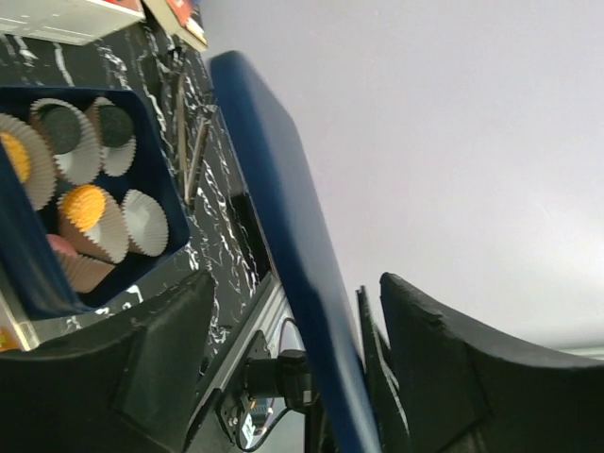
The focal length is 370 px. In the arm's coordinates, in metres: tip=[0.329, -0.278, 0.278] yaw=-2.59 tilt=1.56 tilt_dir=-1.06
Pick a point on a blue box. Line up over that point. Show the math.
Blue box: at (36, 276)
Where the gripper would land: (298, 277)
Error right in the picture ≈ 0.037 m, ignoring height (the point only appears left of the landing spot because of the viewpoint)
Error up in the picture ≈ 0.068 m
Picture right, in the arm's axes = (cos(yaw), sin(yaw)) = (cos(-2.59), sin(-2.59)) = (-0.852, -0.524)
Picture up, in the arm's axes = (-sin(yaw), cos(yaw)) = (0.524, -0.852)
Move = error right × picture right + error up × picture up = 0.037 × (-0.852, -0.524) + 0.068 × (0.524, -0.852) = (0.004, -0.077) m
Target = tip + move = (0.329, -0.278) + (0.004, -0.077) = (0.333, -0.355) m
Length of the move = √(0.004² + (-0.077)²) = 0.077 m
Already lined up (within 0.02 m)? 0.077 ≥ 0.02, so no
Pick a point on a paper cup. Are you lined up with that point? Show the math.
Paper cup: at (145, 219)
Where the gripper would land: (298, 277)
Error right in the picture ≈ 0.134 m, ignoring height (the point only appears left of the landing spot because of the viewpoint)
Error up in the picture ≈ 0.206 m
Picture right, in the arm's axes = (cos(yaw), sin(yaw)) = (cos(-2.59), sin(-2.59)) = (-0.852, -0.524)
Picture up, in the arm's axes = (-sin(yaw), cos(yaw)) = (0.524, -0.852)
Move = error right × picture right + error up × picture up = 0.134 × (-0.852, -0.524) + 0.206 × (0.524, -0.852) = (-0.006, -0.246) m
Target = tip + move = (0.329, -0.278) + (-0.006, -0.246) = (0.323, -0.524) m
Length of the move = √((-0.006)² + (-0.246)²) = 0.246 m
Lined up (within 0.02 m)? 0.246 ≥ 0.02, so no
